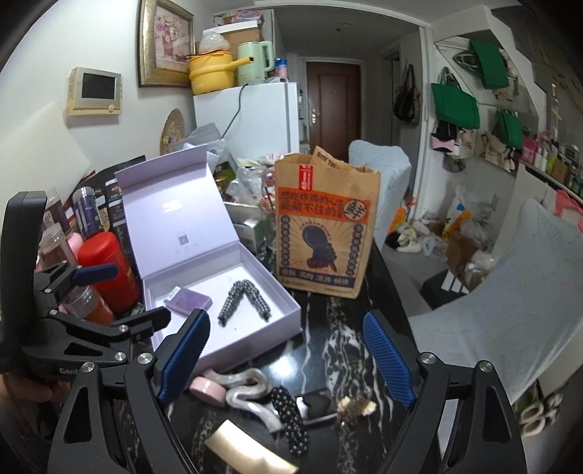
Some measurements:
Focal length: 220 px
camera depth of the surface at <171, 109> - 801 millimetres
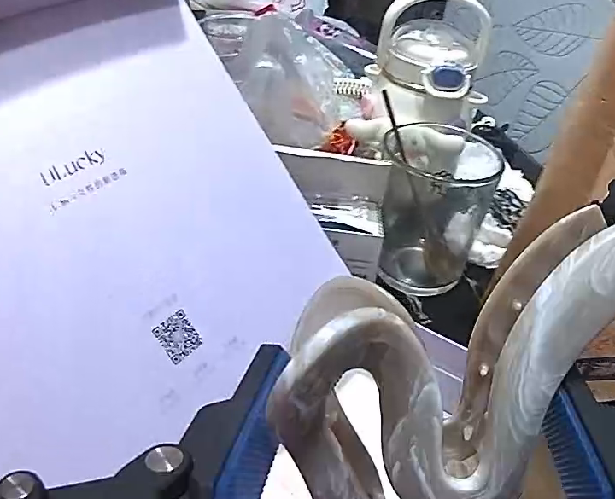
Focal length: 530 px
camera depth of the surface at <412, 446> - 99 millimetres
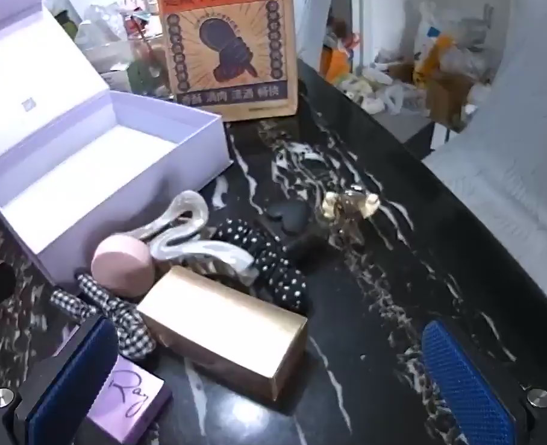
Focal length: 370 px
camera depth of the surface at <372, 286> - 267 millimetres
